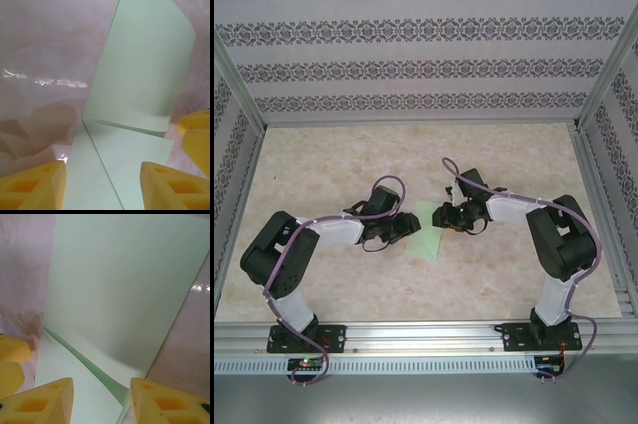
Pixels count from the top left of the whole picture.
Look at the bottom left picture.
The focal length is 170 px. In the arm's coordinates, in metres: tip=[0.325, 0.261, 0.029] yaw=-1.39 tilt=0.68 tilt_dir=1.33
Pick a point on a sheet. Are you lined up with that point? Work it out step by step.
Sheet: at (127, 288)
Spot straight below the gripper: (120, 372)
Gap right in the picture ≈ 0.004 m
Gap up in the picture ≈ 0.052 m
Picture right, in the arm's axes = (cos(yaw), sin(yaw)) = (cos(-1.39), sin(-1.39)) = (0.180, -0.984)
Picture up, in the arm's axes = (-sin(yaw), cos(yaw)) = (0.984, 0.180)
Move = gap right · picture right + gap up · picture up = 0.004 · (0.180, -0.984) + 0.052 · (0.984, 0.180) = (0.052, 0.005) m
Goal = tip + move = (0.325, 0.261) + (0.052, 0.005) = (0.377, 0.266) m
Distance to move = √(0.052² + 0.005²) = 0.052 m
Lined up (within 0.02 m)? 0.052 ≥ 0.02, so no
